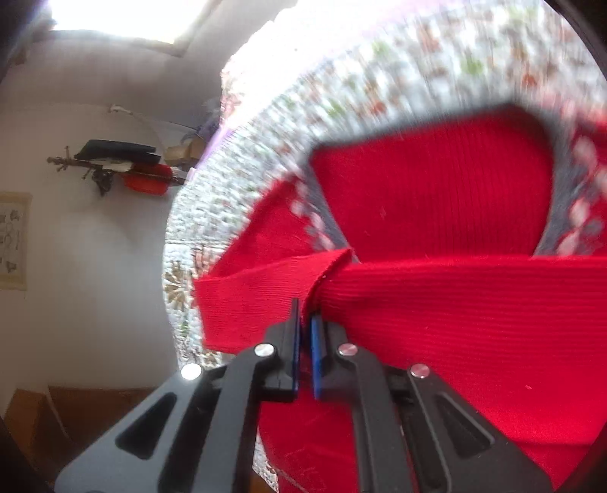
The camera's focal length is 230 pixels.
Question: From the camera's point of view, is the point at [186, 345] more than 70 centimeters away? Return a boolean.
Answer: false

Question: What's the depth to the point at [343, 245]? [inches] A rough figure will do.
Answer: 7 inches

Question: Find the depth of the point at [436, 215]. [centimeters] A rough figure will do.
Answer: 11 centimeters

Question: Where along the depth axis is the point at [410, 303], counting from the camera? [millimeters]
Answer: 106 millimeters

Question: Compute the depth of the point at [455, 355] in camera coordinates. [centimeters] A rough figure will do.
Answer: 9 centimeters

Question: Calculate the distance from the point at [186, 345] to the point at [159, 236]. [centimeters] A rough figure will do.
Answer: 191 centimeters

